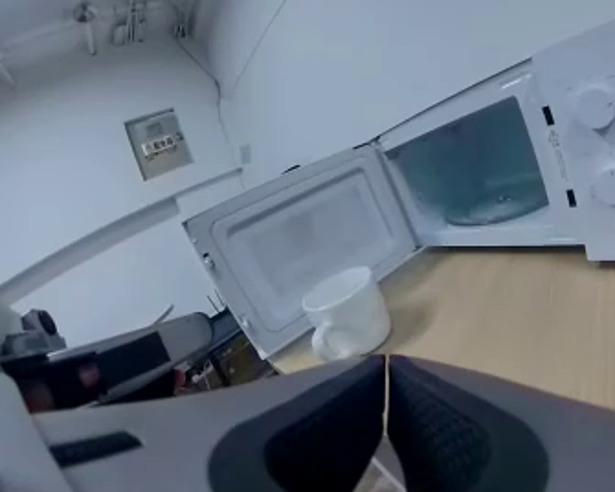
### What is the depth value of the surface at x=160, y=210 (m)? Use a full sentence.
Along the camera's viewing axis, the surface at x=160, y=210 is 2.43 m out.

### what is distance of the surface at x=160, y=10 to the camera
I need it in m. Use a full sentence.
The image puts the surface at x=160, y=10 at a depth of 2.06 m.

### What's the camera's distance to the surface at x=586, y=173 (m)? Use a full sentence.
The z-distance from the camera to the surface at x=586, y=173 is 0.18 m.

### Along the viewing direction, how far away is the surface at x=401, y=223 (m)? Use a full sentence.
The distance from the camera to the surface at x=401, y=223 comes out to 0.52 m.

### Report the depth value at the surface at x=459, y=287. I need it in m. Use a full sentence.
Looking through the camera, the surface at x=459, y=287 is about 0.36 m away.

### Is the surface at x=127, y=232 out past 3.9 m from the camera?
no

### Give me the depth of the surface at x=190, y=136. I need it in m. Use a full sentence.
From the viewpoint of this photo, the surface at x=190, y=136 is 2.53 m away.

